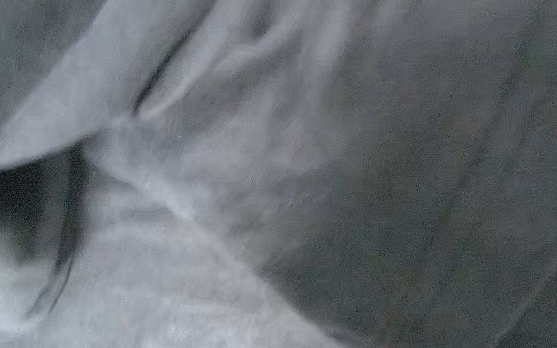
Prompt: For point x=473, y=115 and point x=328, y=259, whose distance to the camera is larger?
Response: Point x=328, y=259

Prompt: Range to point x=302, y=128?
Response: 114 mm

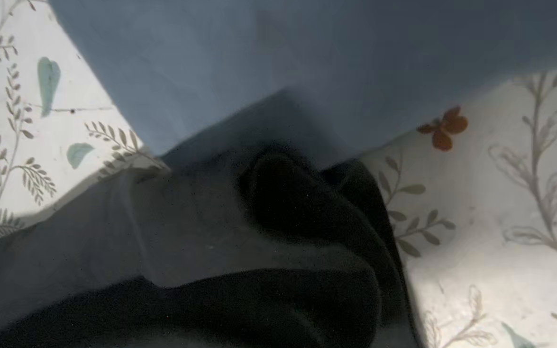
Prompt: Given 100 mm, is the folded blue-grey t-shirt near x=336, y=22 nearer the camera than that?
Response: Yes

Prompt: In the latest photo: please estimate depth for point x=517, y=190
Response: 94 mm

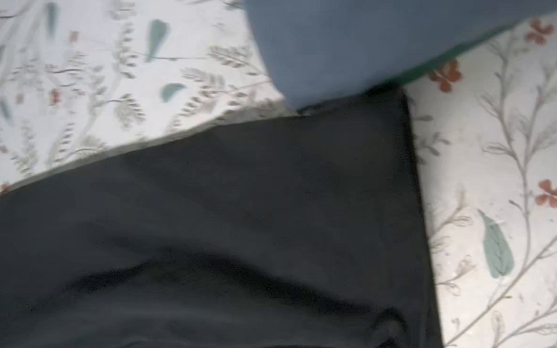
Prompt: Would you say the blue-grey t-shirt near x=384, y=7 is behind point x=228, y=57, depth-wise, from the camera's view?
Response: No

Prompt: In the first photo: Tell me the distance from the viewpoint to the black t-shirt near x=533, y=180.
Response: 80 mm

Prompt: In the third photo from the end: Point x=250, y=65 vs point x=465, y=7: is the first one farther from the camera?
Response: Yes

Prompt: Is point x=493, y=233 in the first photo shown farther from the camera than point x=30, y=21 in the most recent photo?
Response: No

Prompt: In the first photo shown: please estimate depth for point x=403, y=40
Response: 96 mm

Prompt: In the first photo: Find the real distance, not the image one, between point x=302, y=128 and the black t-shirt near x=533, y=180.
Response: 73 mm

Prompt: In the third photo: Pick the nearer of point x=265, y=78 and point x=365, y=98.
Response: Point x=365, y=98

